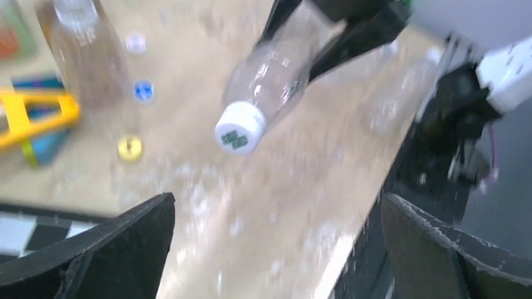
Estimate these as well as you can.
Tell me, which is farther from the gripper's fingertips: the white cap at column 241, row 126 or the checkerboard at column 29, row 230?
the checkerboard

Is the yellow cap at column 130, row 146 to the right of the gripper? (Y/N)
N

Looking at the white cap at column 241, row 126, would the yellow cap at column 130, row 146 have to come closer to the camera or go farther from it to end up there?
closer

